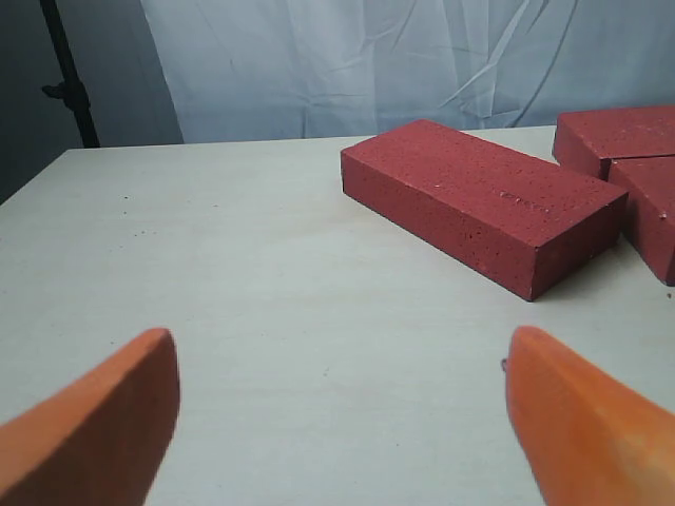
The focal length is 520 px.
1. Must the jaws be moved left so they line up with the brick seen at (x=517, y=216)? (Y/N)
N.
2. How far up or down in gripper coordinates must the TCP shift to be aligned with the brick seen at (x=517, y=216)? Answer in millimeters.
down: 61
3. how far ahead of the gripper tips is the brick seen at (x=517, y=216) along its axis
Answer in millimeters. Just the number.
282
